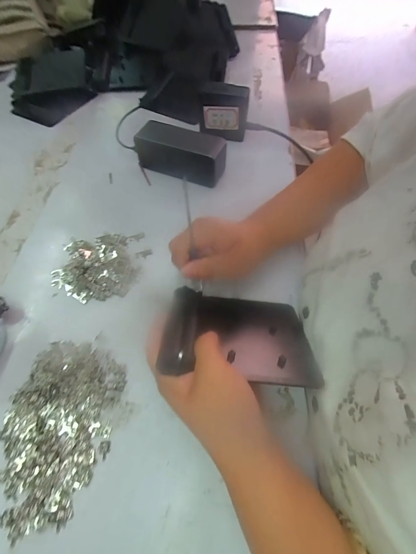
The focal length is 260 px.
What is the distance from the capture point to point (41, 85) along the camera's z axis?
1.602ft

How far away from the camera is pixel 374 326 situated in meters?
0.204

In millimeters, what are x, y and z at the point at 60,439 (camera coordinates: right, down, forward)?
(-132, 147, 238)

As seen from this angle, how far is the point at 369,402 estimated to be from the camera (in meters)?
0.176

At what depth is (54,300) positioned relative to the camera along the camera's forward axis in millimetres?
310

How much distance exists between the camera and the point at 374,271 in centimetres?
20.7

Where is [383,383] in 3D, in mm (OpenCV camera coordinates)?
(116, 71, 175)

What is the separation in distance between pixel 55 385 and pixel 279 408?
216 mm

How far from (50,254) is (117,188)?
0.140m

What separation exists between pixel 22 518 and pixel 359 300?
323 mm

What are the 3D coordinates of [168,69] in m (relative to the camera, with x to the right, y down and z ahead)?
(-0.079, -0.420, 0.533)

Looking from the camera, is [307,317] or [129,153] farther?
[129,153]

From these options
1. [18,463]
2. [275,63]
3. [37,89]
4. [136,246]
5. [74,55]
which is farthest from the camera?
[275,63]

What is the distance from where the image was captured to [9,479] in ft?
0.741

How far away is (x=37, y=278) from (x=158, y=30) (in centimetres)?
61.7

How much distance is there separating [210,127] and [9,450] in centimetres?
48.6

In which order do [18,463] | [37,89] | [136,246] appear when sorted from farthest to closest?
[37,89], [136,246], [18,463]

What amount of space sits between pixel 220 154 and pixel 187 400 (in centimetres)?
31.6

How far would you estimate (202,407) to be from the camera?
19.2cm

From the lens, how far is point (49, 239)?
35.9 cm

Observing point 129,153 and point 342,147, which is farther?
point 129,153

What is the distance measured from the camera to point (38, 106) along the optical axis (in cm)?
49.5

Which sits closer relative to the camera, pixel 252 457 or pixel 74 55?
pixel 252 457
